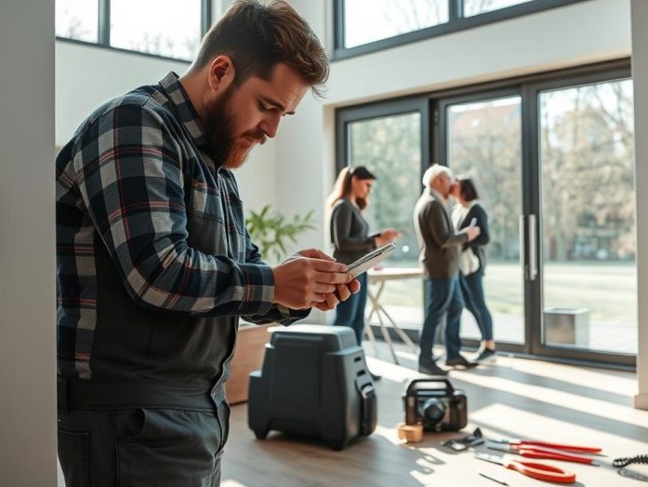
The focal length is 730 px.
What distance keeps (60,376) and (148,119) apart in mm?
432

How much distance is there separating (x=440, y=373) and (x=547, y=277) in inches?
52.0

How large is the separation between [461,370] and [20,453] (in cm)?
452

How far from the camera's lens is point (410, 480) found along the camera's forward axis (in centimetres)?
301

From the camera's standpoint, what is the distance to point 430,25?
651 cm

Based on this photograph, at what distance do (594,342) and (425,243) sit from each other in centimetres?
158

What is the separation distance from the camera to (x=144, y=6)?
22.8ft

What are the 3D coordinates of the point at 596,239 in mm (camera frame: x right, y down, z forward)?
(2105, -29, 5573)

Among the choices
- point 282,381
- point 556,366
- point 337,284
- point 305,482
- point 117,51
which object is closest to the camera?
point 337,284

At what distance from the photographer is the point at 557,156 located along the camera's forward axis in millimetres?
5736

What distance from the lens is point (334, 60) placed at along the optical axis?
715 cm

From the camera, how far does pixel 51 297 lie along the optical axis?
3.79ft

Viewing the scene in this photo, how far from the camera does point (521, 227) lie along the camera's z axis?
19.2ft

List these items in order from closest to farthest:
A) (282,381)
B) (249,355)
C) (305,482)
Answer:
1. (305,482)
2. (282,381)
3. (249,355)

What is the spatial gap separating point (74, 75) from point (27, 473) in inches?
220

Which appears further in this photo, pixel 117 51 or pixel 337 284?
pixel 117 51

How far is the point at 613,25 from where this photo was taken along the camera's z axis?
5.16 meters

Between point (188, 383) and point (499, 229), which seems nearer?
point (188, 383)

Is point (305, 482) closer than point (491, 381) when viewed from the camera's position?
Yes

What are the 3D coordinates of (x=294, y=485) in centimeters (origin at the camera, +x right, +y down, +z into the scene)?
(-12, 99, 298)

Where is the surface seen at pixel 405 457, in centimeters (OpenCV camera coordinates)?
(38, 98, 333)

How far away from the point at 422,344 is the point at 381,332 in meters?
1.72

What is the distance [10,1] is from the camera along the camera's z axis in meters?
1.11
